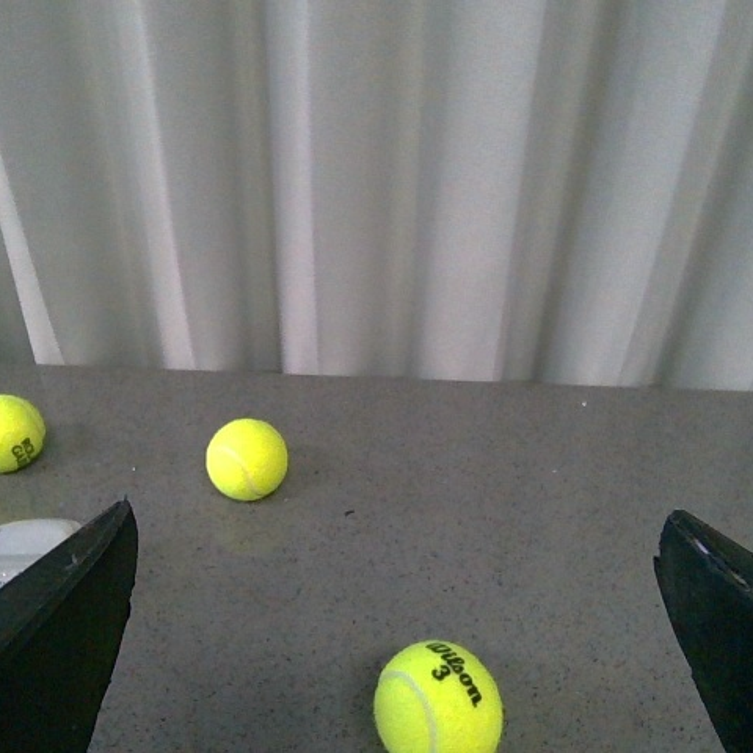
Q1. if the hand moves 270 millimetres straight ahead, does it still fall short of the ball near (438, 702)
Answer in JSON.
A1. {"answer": false}

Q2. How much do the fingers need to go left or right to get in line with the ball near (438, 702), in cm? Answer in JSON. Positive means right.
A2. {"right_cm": 4}

